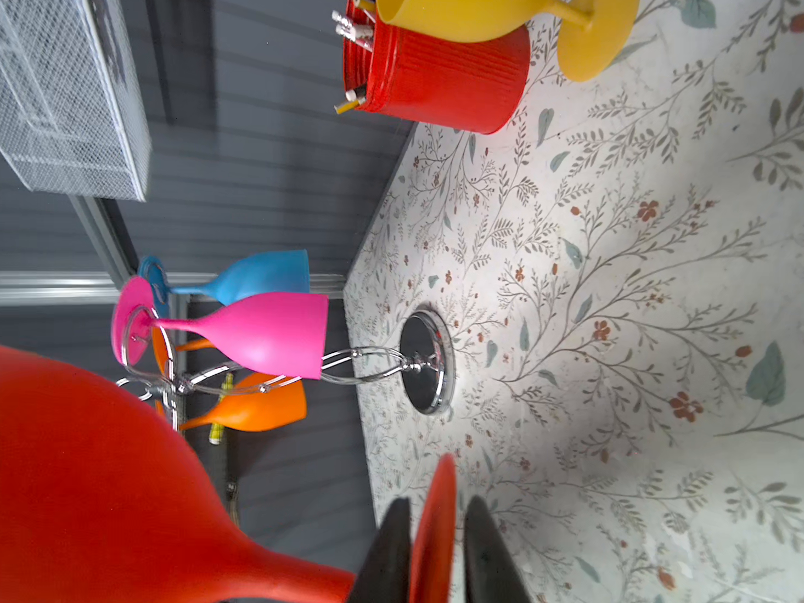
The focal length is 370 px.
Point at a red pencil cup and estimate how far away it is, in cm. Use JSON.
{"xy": [449, 84], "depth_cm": 33.3}
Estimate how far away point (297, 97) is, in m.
0.537
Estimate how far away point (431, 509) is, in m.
0.086
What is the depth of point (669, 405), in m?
0.251
